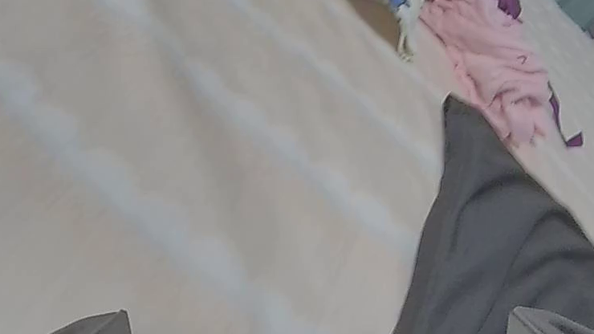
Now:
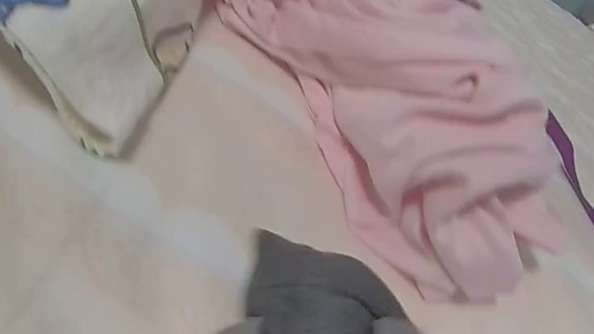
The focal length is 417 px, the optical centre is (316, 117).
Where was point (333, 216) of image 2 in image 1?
[467, 99]
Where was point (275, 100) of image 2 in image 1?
[442, 52]
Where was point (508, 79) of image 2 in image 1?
[536, 60]
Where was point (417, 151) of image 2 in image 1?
[501, 79]
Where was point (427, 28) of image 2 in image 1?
[507, 34]
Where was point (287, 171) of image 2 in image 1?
[452, 80]
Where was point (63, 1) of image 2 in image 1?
[407, 5]
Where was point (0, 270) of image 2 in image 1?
[395, 88]
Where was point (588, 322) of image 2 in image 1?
[556, 176]
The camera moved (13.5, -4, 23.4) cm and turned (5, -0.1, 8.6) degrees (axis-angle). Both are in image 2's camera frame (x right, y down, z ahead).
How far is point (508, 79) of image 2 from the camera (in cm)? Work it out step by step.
In image 1: (536, 60)
Lens distortion: too large to triangulate
Estimated depth ≈ 14.3 cm
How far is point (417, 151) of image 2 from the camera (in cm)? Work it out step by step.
In image 1: (501, 79)
Lens distortion: too large to triangulate
Estimated depth ≈ 13.3 cm
